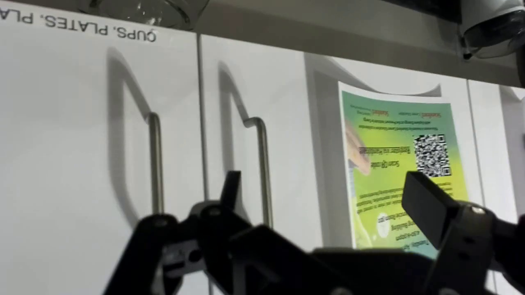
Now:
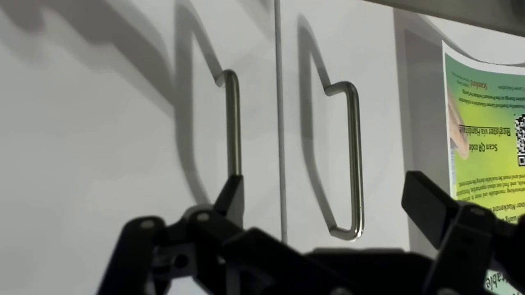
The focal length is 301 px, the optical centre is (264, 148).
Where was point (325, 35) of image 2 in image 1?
[243, 77]
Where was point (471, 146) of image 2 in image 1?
[373, 163]
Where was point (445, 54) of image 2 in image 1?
[342, 91]
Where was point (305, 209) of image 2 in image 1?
hidden
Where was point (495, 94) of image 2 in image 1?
[396, 119]
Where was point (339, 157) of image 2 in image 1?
[258, 178]
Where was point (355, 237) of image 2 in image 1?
hidden
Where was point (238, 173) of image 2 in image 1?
[162, 197]
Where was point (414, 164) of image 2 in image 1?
[325, 180]
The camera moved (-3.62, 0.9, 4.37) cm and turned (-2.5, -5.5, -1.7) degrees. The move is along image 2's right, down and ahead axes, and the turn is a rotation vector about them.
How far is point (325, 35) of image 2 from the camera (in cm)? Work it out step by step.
Same point in image 1: (243, 77)
Lens distortion: small
Corrected for the turn = (243, 77) rotated by (2.5, 5.5, 1.7) degrees = (274, 63)
Shift in x = 274 − 325 = -51 px
Pixels from centre = 274 − 264 = 10 px
Depth = (focal length × move right − pixels from centre × move ahead) ÷ shift = (301 × (-3.62) − 10 × 4.37) ÷ (-51) = (-1089.62 − 43.7) ÷ (-51) = -1133.32 ÷ (-51) = 22.2 cm
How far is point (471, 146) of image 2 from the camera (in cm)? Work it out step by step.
Same point in image 1: (373, 163)
Lens distortion: small
Corrected for the turn = (373, 163) rotated by (2.5, 5.5, 1.7) degrees = (406, 154)
Shift in x = 406 − 471 = -65 px
Pixels from centre = 406 − 264 = 142 px
Depth = (focal length × move right − pixels from centre × move ahead) ÷ shift = (301 × (-3.62) − 142 × 4.37) ÷ (-65) = (-1089.62 − 620.54) ÷ (-65) = -1710.16 ÷ (-65) = 26.3 cm
